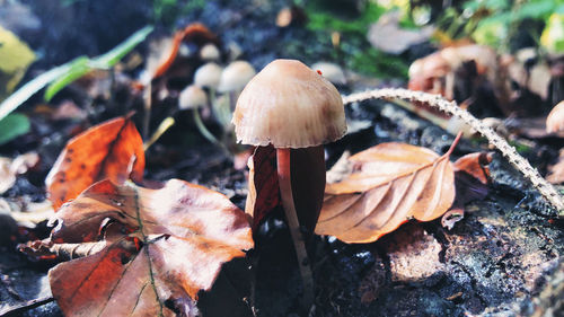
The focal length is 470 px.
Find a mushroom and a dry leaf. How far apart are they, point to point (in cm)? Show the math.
Mushroom: at (293, 137), depth ≈ 11.9 cm
Dry leaf: at (144, 247), depth ≈ 13.4 cm
Difference in the image plane ≈ 5.2 cm
Depth difference = 13.4 - 11.9 = 1.5 cm
Distance = sqrt(difference in the image plane^2 + depth difference^2) = sqrt(5.2^2 + 1.5^2) = 5.4 cm
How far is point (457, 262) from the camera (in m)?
0.139
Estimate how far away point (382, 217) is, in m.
0.149
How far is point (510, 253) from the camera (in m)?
0.136
